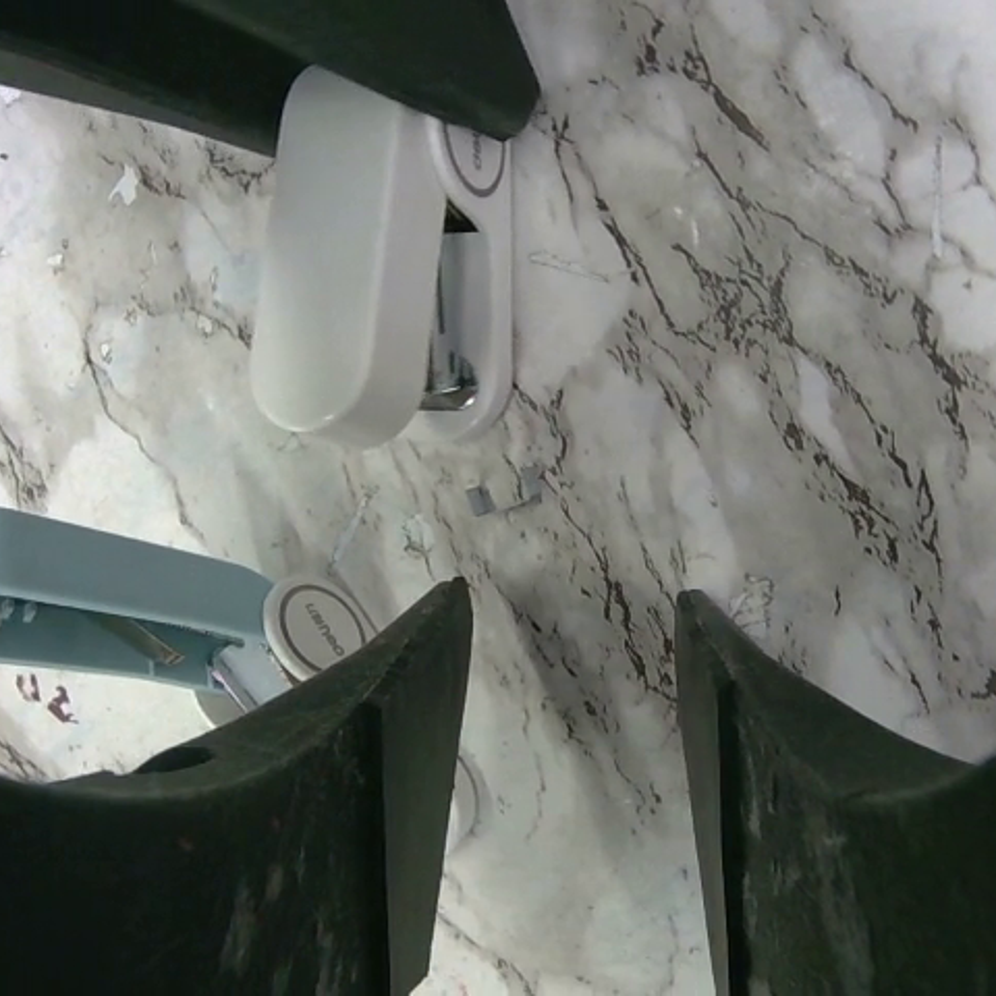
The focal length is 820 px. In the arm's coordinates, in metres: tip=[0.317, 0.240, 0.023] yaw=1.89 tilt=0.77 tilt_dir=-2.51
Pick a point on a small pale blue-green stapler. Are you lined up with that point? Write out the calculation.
Small pale blue-green stapler: pixel (30, 590)
Where the gripper would land if lowered vertically: (588, 596)
Gap right in the image: about -0.069 m
Gap up in the image: about 0.011 m
Image right, in the arm's axes = (cos(yaw), sin(yaw)) = (cos(1.89), sin(1.89)) = (-0.314, 0.949)
Image up, in the arm's axes = (-sin(yaw), cos(yaw)) = (-0.949, -0.314)
Move = gap right * image right + gap up * image up = -0.069 * (-0.314, 0.949) + 0.011 * (-0.949, -0.314) = (0.011, -0.069) m
Target = tip + move = (0.317, 0.240) + (0.011, -0.069) = (0.328, 0.171) m
Distance to move = sqrt(0.011^2 + (-0.069)^2) = 0.070 m
Lined up (within 0.02 m)? 0.070 >= 0.02, so no
